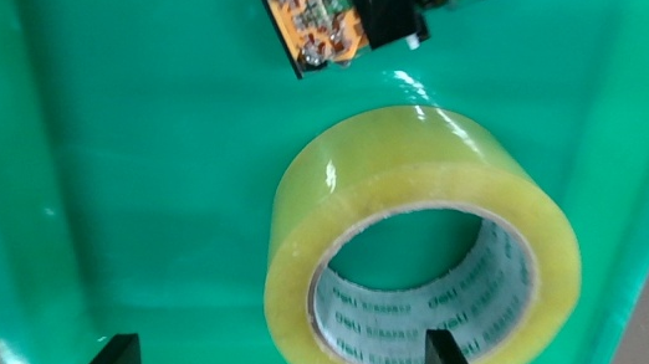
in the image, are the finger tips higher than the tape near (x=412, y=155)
no

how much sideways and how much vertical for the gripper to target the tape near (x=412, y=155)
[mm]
41 right; 64 up

